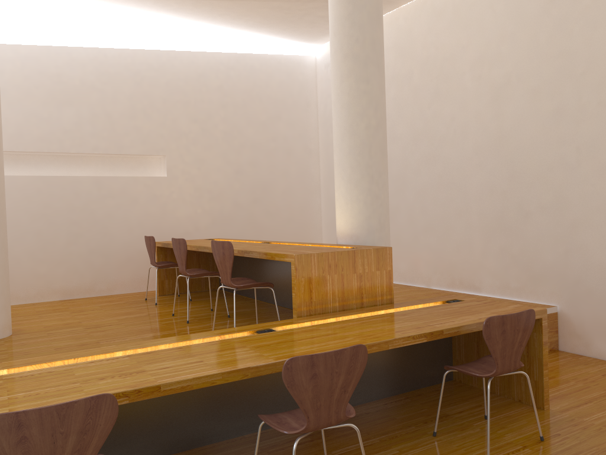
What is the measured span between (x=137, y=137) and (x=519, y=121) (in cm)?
422

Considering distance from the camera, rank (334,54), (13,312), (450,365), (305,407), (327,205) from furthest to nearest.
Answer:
1. (327,205)
2. (13,312)
3. (334,54)
4. (450,365)
5. (305,407)

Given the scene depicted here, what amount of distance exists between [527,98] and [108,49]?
458cm

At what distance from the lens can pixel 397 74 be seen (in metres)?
6.05

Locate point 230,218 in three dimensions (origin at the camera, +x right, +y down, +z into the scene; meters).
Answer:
(-0.95, -0.12, 6.87)

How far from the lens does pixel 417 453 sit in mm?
2641

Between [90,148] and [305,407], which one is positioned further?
[90,148]

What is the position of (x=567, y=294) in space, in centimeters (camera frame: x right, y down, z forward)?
(220, 55, 436)

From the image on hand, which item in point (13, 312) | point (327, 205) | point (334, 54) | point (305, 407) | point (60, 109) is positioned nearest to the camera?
point (305, 407)

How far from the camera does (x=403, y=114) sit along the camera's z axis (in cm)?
600

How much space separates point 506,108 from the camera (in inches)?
189

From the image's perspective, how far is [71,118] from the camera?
5.90 m

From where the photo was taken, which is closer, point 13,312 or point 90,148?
point 13,312

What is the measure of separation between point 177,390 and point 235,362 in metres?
0.30

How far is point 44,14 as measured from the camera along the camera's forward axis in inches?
231

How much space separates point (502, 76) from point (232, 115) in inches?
135

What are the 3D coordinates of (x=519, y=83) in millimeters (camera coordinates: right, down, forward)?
(1931, -1283, 4672)

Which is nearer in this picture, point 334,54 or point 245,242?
point 334,54

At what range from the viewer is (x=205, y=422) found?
2822 millimetres

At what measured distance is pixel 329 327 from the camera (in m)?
2.85

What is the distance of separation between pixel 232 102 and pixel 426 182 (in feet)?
9.20

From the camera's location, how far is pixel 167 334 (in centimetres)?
389

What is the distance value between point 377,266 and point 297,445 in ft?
4.10
